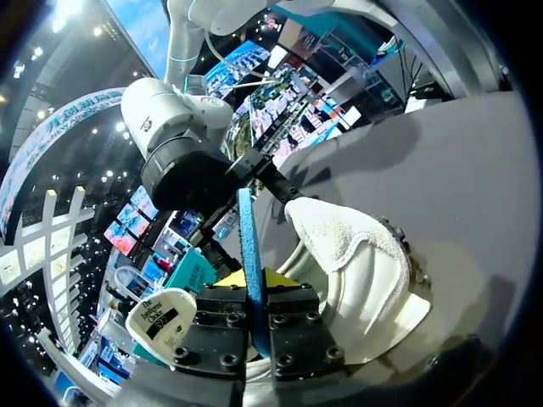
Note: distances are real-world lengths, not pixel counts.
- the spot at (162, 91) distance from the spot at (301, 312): 29.2 centimeters
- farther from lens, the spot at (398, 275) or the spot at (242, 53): the spot at (242, 53)
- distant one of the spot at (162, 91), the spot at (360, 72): the spot at (360, 72)
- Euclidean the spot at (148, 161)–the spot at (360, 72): 236.0 centimeters
